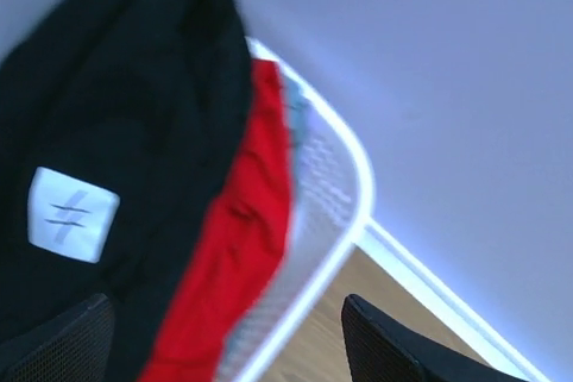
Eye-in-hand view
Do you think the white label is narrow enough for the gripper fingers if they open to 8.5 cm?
Yes
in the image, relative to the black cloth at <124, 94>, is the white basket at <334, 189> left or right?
Right
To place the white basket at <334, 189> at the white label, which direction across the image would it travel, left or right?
Left
